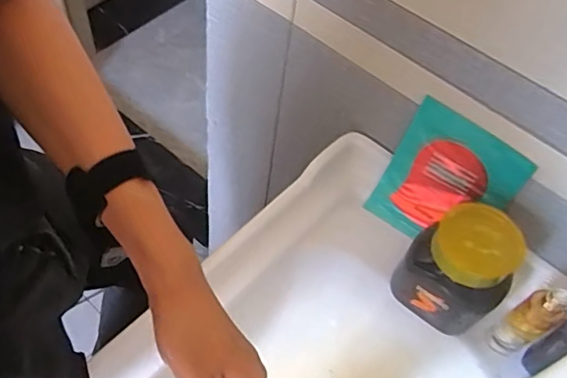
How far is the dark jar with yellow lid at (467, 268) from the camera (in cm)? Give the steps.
Endpoints: (502, 211), (421, 319)
Actual size ≈ 15.7 cm
Apparent size = √((502 − 421)² + (319 − 211)²) = 135 px
Focal length ≈ 540 px
Distance from the camera = focal length × actual size ÷ apparent size = 540 × 15.7 ÷ 135 = 62.8 cm
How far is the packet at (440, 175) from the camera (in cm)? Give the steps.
Endpoints: (408, 125), (518, 193)
Actual size ≈ 16.4 cm
Apparent size = √((518 − 408)² + (193 − 125)²) = 129 px
Distance from the camera = focal length × actual size ÷ apparent size = 540 × 16.4 ÷ 129 = 68.7 cm
